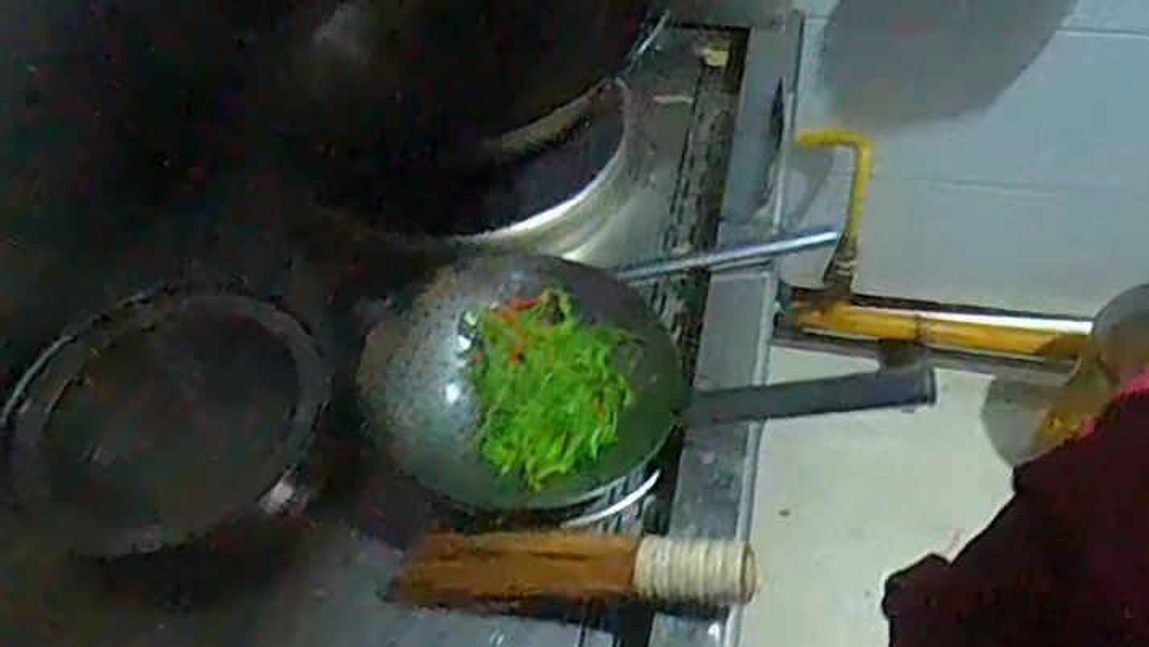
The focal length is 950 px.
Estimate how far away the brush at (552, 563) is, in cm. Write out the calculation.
Edge pixels: (401, 568), (757, 568)
Real span across the line of sight: about 28.9 cm
Apparent span = 757 - 401 = 356 px
Distance from the camera = focal length * real span / apparent span = 950 * 28.9 / 356 = 77.1 cm
